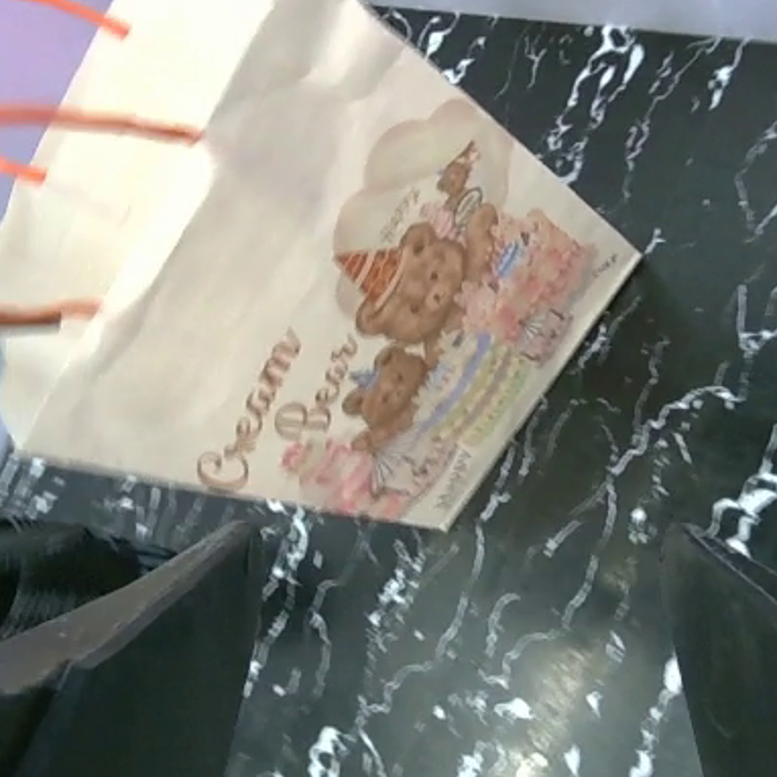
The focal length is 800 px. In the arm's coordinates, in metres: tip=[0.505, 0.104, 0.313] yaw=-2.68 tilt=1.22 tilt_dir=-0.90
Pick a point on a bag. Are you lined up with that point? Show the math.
Bag: pixel (342, 283)
Going straight down, the gripper lands at: (772, 619)
Gap right in the picture ≈ -0.118 m
Gap up in the picture ≈ 0.130 m
Picture right, in the arm's axes = (cos(yaw), sin(yaw)) = (cos(-2.68), sin(-2.68)) = (-0.895, -0.445)
Picture up, in the arm's axes = (-sin(yaw), cos(yaw)) = (0.445, -0.895)
Move = gap right * picture right + gap up * picture up = -0.118 * (-0.895, -0.445) + 0.130 * (0.445, -0.895) = (0.163, -0.064) m
Goal = tip + move = (0.505, 0.104) + (0.163, -0.064) = (0.668, 0.040) m
Length of the move = sqrt(0.163^2 + (-0.064)^2) = 0.175 m
Lined up (within 0.02 m)? 0.175 >= 0.02, so no
